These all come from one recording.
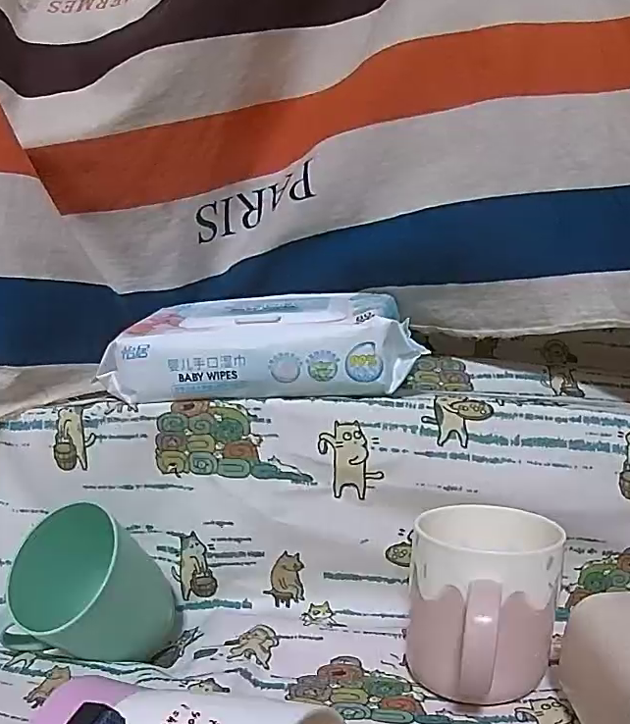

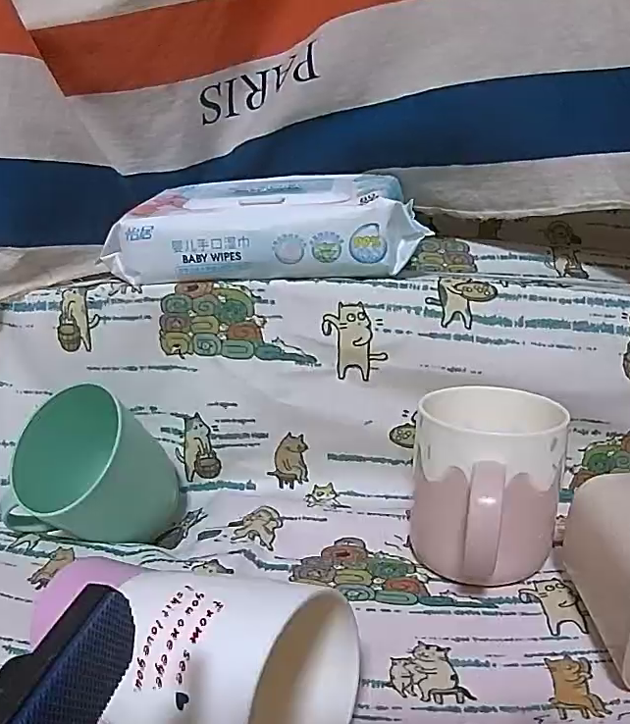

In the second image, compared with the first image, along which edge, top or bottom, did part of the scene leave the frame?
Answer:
Top.
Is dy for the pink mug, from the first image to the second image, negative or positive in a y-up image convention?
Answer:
Positive.
